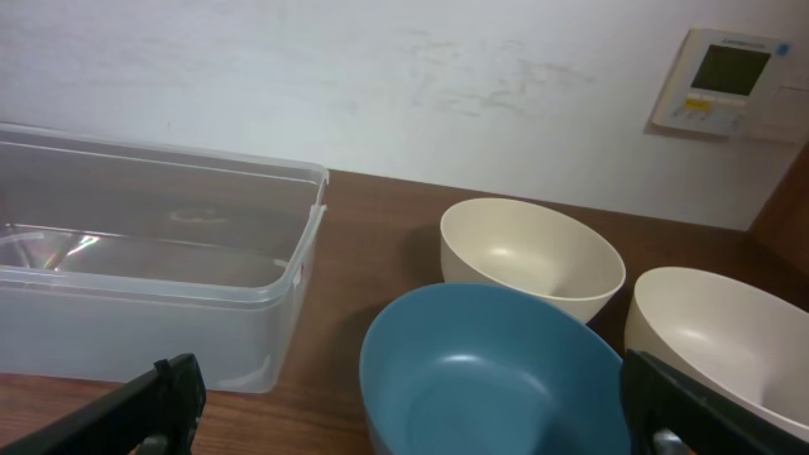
> Operator question: is the blue bowl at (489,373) to the gripper's left in this view?
No
> Is the target, the container at (158,234), left or right of where the fingers are? Tell me briefly.
Left, I think.
> Would a 20 cm advance of the TCP along its approach vector fall short of the container at (158,234)?
Yes
> if the hand moves 32 cm straight ahead, does it still fall short of the blue bowl
No
